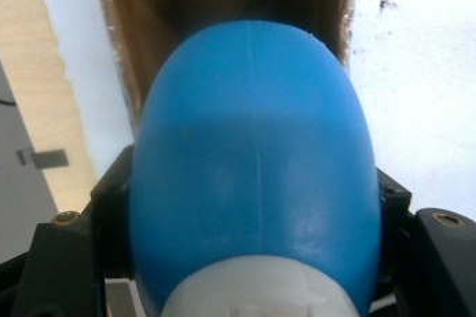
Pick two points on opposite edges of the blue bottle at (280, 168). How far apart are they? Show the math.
True size ≈ 5.7 cm
Endpoints: (134, 168), (374, 168)
Apparent size = 374 - 134 = 240 px
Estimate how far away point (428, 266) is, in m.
0.062
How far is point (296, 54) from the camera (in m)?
0.073
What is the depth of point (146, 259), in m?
0.067
